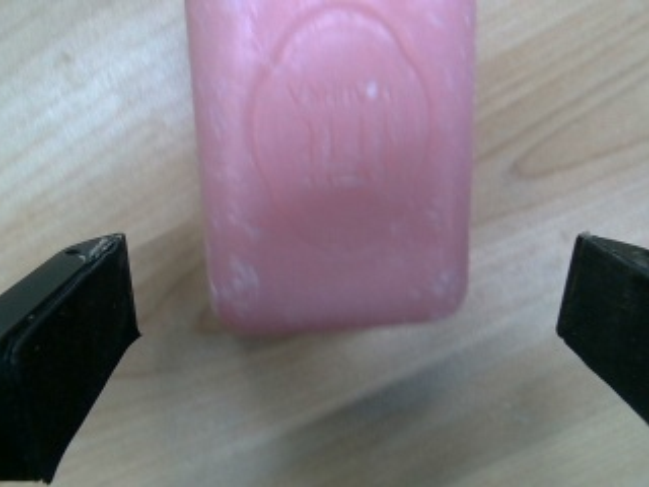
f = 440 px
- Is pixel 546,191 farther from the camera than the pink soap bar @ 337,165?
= yes
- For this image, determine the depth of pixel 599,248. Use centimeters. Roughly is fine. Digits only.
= 8
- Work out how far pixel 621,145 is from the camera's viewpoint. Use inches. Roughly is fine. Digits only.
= 5
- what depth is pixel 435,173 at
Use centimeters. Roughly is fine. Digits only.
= 8
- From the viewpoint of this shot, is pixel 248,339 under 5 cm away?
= no
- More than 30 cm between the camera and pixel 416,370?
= no
